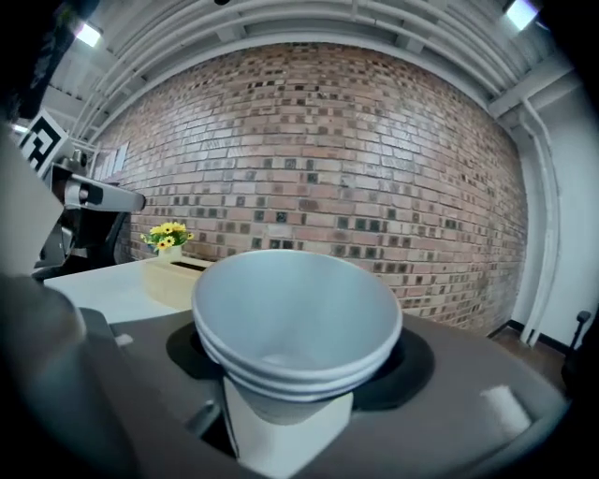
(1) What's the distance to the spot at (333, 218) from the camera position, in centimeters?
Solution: Around 55.8 centimeters.
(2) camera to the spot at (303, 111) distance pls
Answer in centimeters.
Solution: Somewhere near 54.3 centimeters.
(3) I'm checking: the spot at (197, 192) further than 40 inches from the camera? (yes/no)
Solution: No
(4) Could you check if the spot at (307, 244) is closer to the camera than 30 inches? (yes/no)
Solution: Yes
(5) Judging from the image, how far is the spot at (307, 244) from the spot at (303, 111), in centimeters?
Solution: Around 62.0 centimeters, point to point.
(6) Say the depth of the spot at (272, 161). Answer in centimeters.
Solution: Its depth is about 56.3 centimeters.
